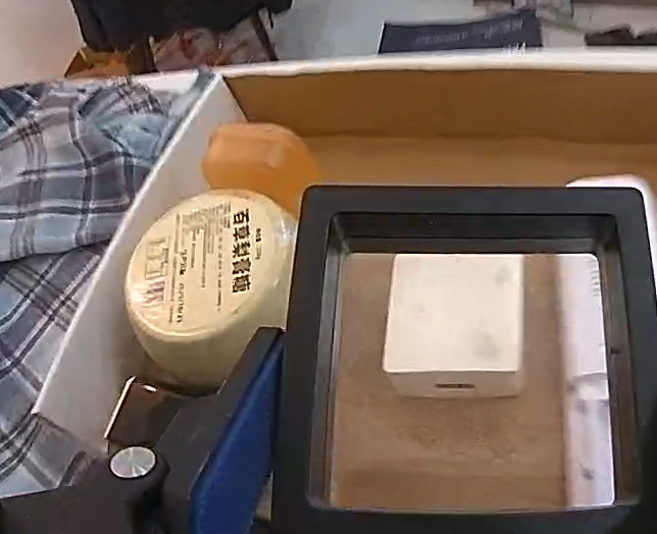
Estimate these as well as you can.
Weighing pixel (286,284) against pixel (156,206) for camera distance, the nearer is pixel (286,284).
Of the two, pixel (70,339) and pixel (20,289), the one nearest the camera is pixel (70,339).
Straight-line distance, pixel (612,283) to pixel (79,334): 19.0 centimeters.
